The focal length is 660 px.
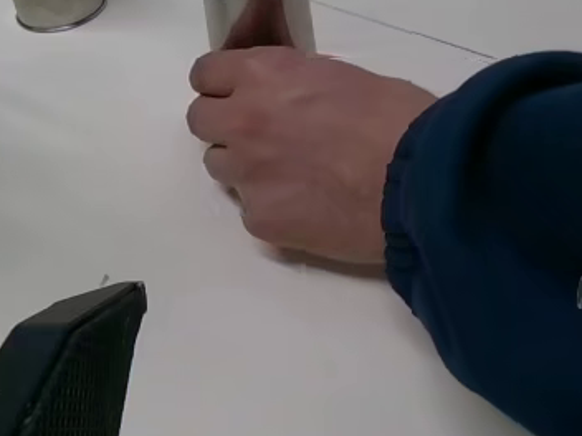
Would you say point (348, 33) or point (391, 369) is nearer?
point (391, 369)

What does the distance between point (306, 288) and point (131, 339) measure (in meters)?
0.17

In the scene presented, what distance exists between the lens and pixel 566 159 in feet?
0.47

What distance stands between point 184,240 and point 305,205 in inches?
2.68

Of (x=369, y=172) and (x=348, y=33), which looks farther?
(x=348, y=33)

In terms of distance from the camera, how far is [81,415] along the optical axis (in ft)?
0.24

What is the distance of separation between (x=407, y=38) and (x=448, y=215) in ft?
0.79

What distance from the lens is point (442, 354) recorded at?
0.19m

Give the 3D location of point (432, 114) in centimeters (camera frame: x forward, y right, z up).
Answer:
(19.5, 4.2, 3.1)

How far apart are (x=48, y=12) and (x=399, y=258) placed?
0.31m

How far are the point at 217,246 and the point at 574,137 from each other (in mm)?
176

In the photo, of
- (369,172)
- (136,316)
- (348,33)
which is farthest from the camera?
(348,33)

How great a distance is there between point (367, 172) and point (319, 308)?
0.197 feet

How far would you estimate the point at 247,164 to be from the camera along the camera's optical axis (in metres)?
0.27

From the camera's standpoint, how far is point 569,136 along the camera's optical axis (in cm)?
14.4

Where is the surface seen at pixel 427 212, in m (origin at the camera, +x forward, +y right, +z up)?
(0.176, 0.037, 0.001)

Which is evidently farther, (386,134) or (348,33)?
(348,33)

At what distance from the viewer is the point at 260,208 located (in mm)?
261

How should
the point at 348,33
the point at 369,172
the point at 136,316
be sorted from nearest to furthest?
the point at 136,316 < the point at 369,172 < the point at 348,33

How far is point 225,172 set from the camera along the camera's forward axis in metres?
0.28

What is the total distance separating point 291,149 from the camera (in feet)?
0.83

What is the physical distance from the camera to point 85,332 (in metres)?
0.08

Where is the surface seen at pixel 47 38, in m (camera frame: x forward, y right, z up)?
(0.416, -0.154, 0.113)
